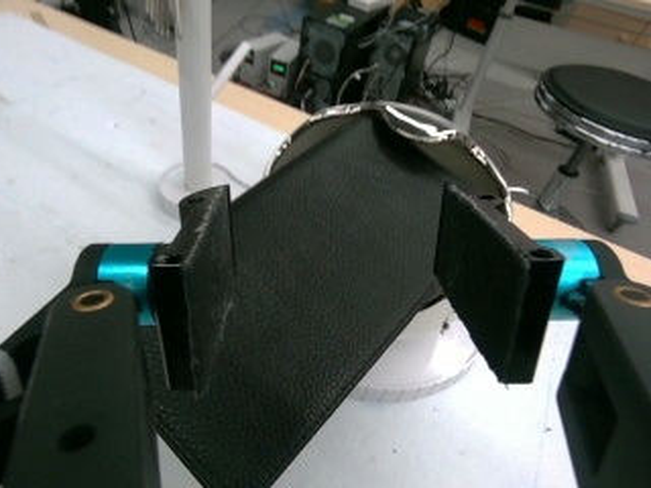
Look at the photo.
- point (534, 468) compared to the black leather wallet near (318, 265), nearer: black leather wallet near (318, 265)
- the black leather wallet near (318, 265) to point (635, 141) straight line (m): 0.902
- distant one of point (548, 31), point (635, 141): point (548, 31)
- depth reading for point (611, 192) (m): 1.559
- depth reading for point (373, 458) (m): 0.228
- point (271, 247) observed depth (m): 0.190
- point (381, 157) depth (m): 0.236
